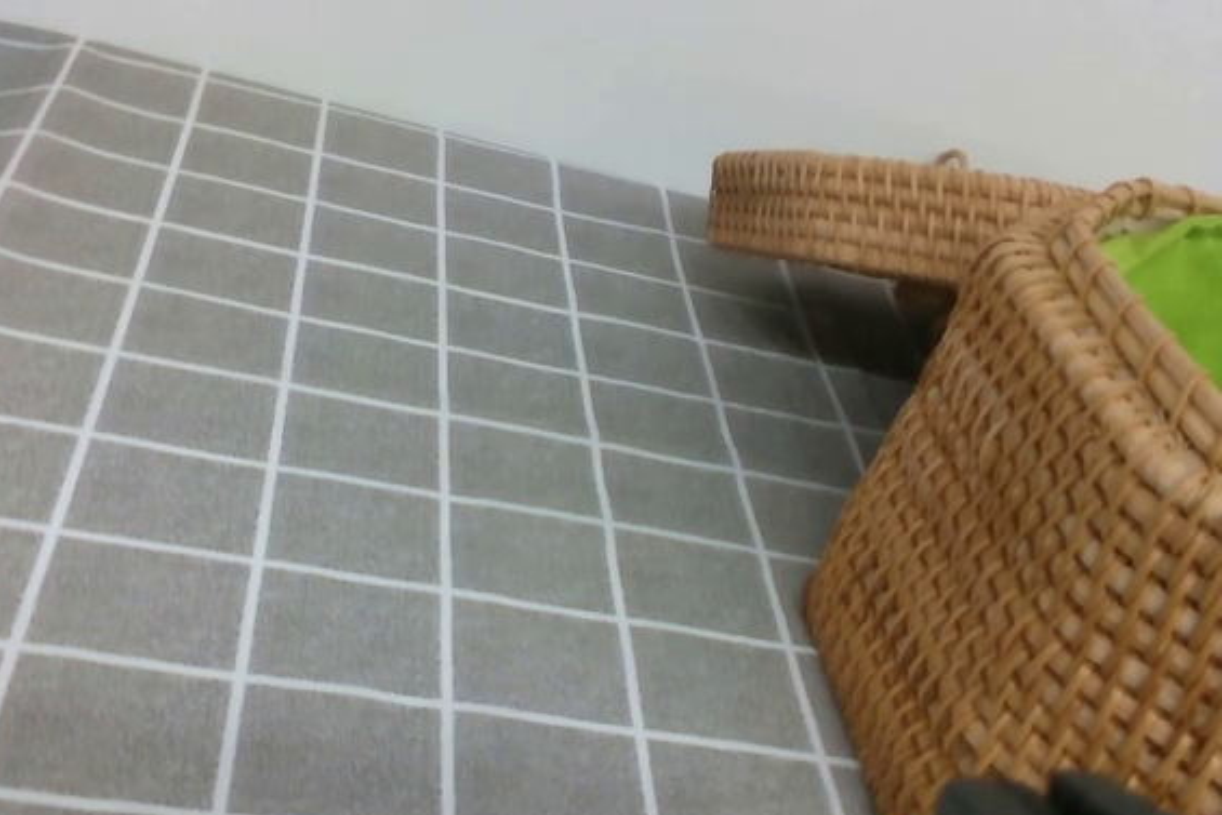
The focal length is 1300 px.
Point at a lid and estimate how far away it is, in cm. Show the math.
Position in the image: (877, 206)
Edge pixels: (888, 276), (905, 161)
Size in pixels = √((905 − 888)² + (276 − 161)²) = 116 px
Physical size ≈ 4.6 cm
Distance = focal length × physical size ÷ size in pixels = 1300 × 4.6 ÷ 116 = 51.6 cm
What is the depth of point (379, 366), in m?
0.522
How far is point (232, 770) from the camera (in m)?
0.352
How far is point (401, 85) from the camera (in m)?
0.690
